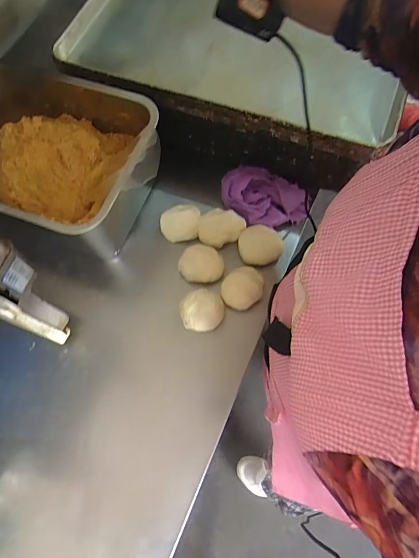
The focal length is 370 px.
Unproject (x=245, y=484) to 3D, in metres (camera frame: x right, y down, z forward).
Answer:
(0.116, 0.656, 1.178)

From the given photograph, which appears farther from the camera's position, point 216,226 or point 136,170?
point 216,226

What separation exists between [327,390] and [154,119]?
0.474 metres

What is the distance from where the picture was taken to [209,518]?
119.6 centimetres

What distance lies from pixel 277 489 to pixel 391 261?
2.037ft

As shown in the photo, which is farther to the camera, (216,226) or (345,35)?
(216,226)

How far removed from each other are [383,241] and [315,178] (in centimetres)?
42.4

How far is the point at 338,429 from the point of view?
26.6 centimetres

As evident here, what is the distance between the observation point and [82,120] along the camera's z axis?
68.1 cm

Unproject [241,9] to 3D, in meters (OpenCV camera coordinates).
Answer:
(0.034, -0.281, 0.383)

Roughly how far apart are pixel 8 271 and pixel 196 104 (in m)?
0.402

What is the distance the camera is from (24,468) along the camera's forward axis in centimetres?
54.5

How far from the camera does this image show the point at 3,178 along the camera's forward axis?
584 millimetres

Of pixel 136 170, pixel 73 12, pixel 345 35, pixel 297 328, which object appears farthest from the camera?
pixel 73 12

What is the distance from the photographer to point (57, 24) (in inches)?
37.67

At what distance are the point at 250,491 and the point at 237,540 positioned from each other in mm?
155

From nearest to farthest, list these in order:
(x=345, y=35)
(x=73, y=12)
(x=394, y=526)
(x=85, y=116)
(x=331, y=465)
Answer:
1. (x=394, y=526)
2. (x=331, y=465)
3. (x=345, y=35)
4. (x=85, y=116)
5. (x=73, y=12)

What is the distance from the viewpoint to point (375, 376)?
0.248m

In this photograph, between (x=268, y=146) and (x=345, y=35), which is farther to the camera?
(x=268, y=146)

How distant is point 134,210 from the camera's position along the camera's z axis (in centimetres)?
71.6

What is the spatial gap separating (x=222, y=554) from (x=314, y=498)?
749 mm

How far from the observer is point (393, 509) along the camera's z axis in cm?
21.9

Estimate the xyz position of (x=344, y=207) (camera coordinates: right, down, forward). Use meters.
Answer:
(0.125, -0.066, 0.342)
